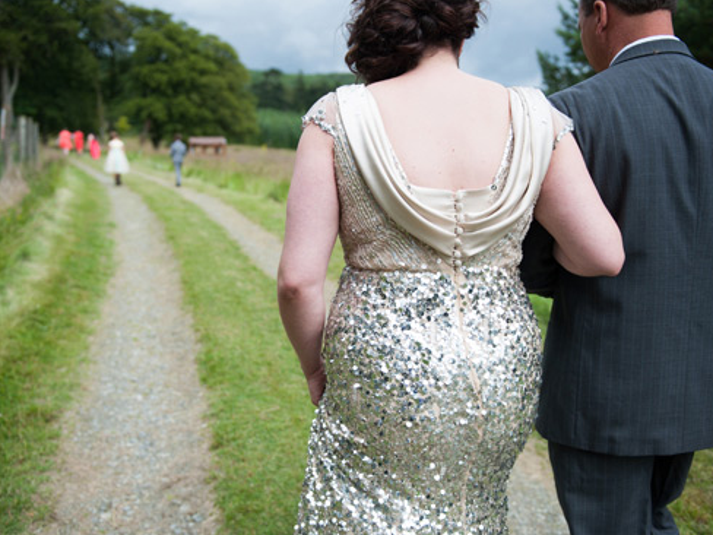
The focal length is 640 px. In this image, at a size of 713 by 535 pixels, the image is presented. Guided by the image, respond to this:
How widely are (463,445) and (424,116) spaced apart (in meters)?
0.85

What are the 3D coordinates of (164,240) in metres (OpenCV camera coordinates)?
(-3.28, -0.46, 10.89)

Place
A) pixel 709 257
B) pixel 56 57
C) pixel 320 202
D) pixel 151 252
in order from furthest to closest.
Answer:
1. pixel 56 57
2. pixel 151 252
3. pixel 709 257
4. pixel 320 202

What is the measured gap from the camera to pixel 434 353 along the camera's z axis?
1.64 metres

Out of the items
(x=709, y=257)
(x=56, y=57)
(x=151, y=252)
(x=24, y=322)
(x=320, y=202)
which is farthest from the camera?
(x=56, y=57)

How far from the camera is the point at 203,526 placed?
328 cm

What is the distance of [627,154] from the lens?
183 cm

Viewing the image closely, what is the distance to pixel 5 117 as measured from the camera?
13219 millimetres

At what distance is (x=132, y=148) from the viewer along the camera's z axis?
46941 mm

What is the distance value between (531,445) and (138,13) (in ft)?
214

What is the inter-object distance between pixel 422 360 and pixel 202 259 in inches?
318

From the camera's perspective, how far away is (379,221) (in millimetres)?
1650

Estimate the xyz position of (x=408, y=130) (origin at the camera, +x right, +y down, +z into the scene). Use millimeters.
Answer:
(129, -342, 1624)

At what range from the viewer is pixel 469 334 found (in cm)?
166

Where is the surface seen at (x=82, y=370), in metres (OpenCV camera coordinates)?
(-2.24, 0.84, 5.20)

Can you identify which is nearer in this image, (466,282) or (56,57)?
(466,282)

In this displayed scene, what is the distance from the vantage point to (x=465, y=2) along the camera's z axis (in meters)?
1.68

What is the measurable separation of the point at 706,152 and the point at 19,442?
12.8 feet

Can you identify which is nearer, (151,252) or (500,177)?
(500,177)

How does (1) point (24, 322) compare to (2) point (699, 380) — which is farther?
(1) point (24, 322)

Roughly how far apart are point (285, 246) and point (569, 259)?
2.59 ft

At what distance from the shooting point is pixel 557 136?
169 cm

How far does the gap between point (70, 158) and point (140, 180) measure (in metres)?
14.9
